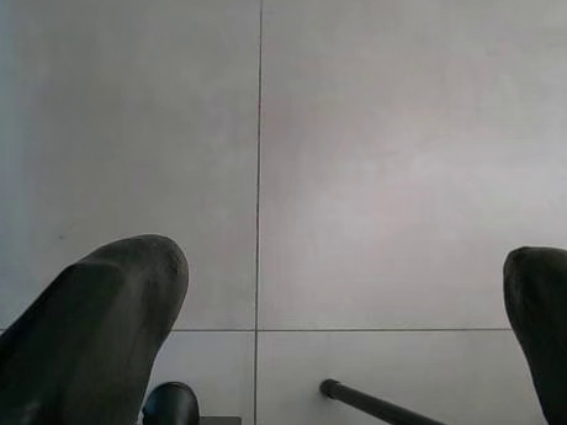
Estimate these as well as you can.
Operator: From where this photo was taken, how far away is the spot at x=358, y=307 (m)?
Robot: roughly 0.67 m
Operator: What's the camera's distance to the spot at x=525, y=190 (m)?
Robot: roughly 0.72 m
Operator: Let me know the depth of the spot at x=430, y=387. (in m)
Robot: roughly 0.67 m
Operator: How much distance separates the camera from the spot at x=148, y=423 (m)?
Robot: roughly 0.62 m
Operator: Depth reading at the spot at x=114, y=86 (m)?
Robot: roughly 0.67 m
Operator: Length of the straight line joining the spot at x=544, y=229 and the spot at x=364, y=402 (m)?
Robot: roughly 0.37 m
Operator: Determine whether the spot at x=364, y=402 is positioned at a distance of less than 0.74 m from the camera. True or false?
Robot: true
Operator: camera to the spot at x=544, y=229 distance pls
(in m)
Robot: roughly 0.71 m
